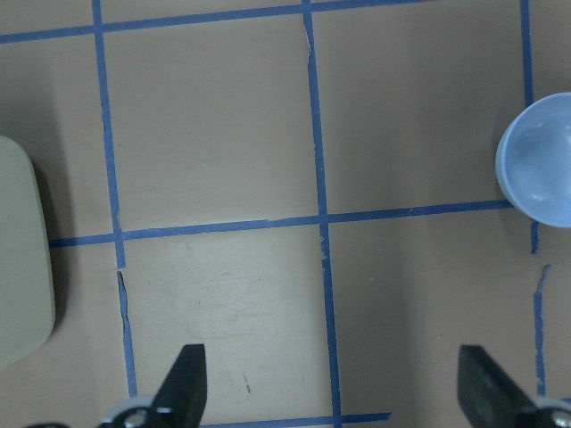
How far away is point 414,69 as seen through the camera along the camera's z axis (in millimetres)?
471

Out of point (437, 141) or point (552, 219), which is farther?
point (437, 141)

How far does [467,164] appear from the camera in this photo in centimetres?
47.6

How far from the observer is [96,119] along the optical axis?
19.16 inches

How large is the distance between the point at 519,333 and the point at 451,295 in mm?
92

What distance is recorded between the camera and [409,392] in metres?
0.493

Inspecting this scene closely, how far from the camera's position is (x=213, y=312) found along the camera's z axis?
49.6 centimetres

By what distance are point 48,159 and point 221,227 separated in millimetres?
222

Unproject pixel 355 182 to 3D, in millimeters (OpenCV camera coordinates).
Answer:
(79, -39, 481)

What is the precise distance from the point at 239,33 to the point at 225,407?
1.459 feet

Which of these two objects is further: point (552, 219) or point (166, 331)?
point (166, 331)

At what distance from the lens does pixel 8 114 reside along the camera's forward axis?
49.0cm

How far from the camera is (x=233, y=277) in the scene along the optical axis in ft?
1.614

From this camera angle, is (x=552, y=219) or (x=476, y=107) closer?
(x=552, y=219)

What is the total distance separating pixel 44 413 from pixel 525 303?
1.965ft

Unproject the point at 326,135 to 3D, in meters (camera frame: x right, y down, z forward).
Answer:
(0.045, -0.094, 0.479)

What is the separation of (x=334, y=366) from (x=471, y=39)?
41.0 centimetres

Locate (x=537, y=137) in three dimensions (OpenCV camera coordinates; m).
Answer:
(0.278, -0.087, 0.459)

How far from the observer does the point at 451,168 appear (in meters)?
0.477

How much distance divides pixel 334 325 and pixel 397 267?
0.101 metres

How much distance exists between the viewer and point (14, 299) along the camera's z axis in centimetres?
45.6
